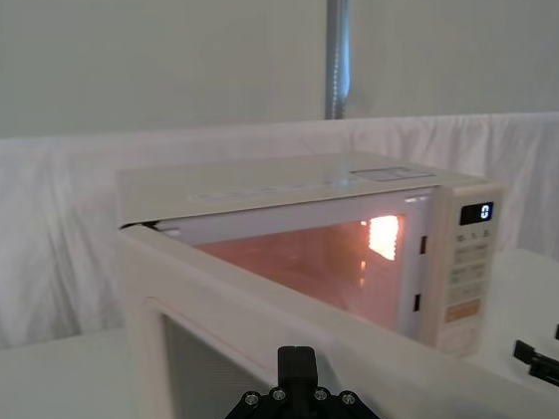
Tell me how far into the scene pixel [102, 43] sits, measured from the camera. -> 81.0 centimeters
Q: distance between pixel [102, 43] and pixel [483, 84]? -> 105.7 centimeters
Work out how far pixel [474, 312] is from the camera's viewpoint. -> 51.1 centimeters
Pixel [86, 357]: more than 25 centimeters from the lens or not? -> yes
distance from camera to pixel [272, 71]? -> 95.9 centimeters
